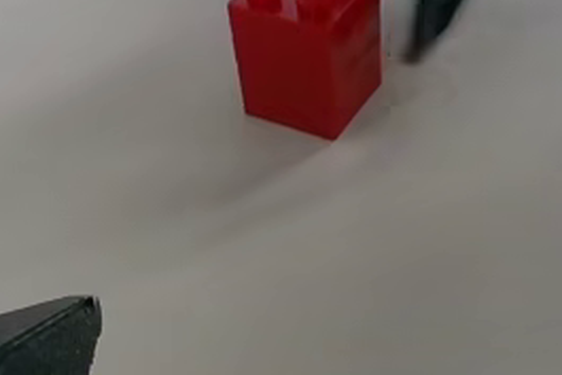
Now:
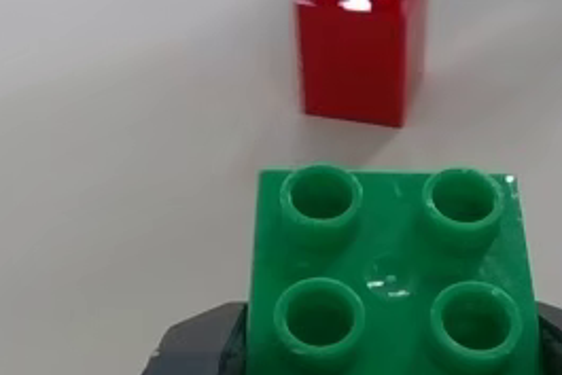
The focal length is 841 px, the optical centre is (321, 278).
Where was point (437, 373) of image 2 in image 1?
moved
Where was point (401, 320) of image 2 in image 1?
moved
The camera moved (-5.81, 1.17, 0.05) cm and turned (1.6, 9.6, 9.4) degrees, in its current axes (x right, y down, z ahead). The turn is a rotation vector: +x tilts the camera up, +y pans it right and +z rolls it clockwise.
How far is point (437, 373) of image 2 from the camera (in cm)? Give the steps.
Match in image 1: it moved, so can't triangulate
Depth by eye ≈ 8.8 cm
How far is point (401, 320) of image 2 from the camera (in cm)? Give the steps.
Match in image 1: it moved, so can't triangulate
Depth by eye ≈ 9.1 cm
